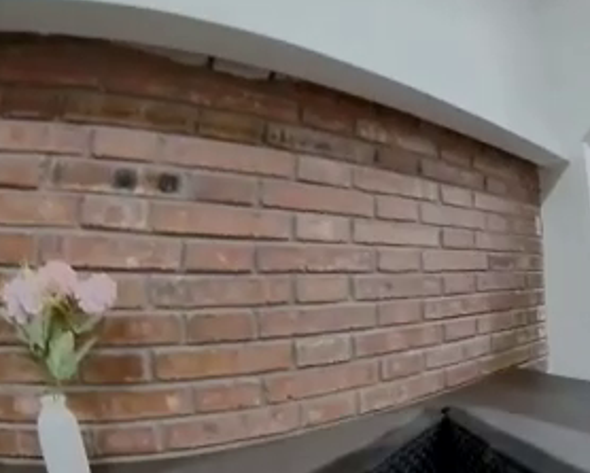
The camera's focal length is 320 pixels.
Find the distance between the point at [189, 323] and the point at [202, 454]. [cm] 22.7 cm.
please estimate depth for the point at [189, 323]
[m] 0.580 m.
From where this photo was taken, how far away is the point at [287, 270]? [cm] 63.7 cm.
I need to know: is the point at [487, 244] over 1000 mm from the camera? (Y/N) N.
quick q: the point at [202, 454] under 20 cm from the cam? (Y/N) N.
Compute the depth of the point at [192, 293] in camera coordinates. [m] 0.588 m.
